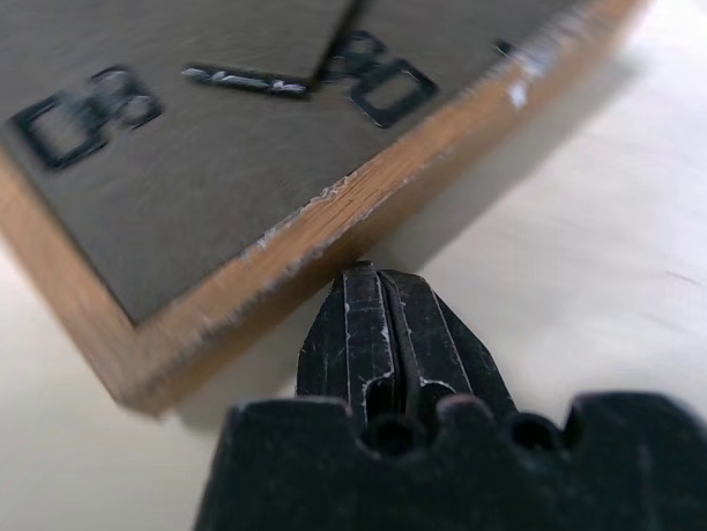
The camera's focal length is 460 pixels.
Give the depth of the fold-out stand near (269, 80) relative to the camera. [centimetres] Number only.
11.2
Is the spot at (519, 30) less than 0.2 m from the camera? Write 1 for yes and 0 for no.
1
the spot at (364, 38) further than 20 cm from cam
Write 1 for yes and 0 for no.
0
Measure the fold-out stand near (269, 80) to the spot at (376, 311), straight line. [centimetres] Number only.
6.7
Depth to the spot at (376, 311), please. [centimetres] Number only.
7.9
